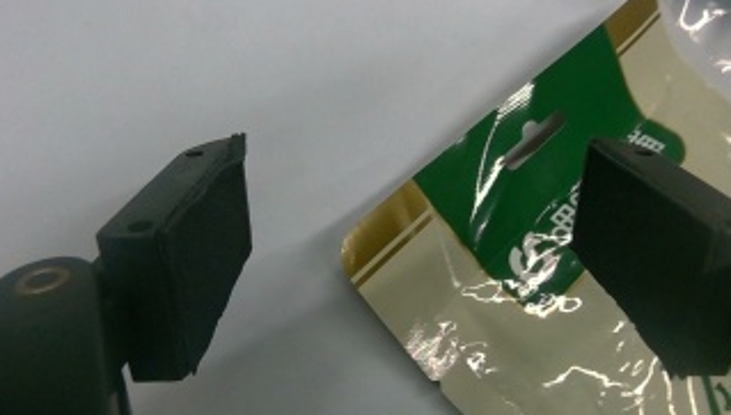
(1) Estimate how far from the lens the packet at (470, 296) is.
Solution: about 12.5 centimeters
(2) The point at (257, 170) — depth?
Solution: about 12.8 centimeters
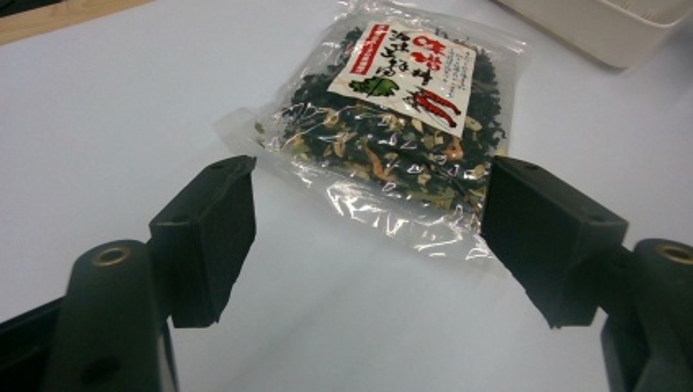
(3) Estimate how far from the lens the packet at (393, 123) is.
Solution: about 24.1 centimeters
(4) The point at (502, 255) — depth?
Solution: about 9.7 centimeters
